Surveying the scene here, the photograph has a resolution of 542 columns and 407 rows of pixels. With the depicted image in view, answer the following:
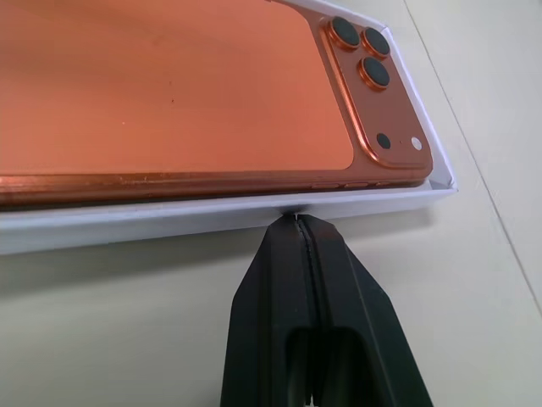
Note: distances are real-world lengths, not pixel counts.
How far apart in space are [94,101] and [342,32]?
0.338 ft

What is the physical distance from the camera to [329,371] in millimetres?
61

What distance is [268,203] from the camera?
8.9 cm

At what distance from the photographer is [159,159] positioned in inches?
3.05

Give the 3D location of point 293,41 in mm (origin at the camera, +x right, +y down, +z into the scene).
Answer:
(10, -61, 125)

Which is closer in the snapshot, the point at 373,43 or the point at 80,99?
the point at 80,99

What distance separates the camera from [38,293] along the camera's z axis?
8.2cm

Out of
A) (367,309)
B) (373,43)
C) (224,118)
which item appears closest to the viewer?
(367,309)

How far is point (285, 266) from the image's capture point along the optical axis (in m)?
0.068

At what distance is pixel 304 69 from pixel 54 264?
10.0 cm

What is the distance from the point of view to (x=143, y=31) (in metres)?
0.092

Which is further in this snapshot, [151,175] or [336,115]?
[336,115]

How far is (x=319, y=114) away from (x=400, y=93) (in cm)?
5.3

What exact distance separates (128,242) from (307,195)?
0.173 feet

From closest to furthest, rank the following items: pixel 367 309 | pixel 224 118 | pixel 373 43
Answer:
pixel 367 309 < pixel 224 118 < pixel 373 43

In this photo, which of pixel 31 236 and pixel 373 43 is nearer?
pixel 31 236

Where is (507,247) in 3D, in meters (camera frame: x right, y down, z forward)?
(0.139, 0.025, 0.191)

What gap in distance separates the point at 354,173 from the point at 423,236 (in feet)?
0.231

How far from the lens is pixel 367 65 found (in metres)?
0.133

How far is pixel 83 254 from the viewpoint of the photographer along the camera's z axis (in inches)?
3.46

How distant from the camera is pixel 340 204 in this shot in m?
0.109

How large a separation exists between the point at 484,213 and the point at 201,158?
181 millimetres

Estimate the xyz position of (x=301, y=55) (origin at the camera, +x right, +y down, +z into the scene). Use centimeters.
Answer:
(1.3, -5.5, 12.3)
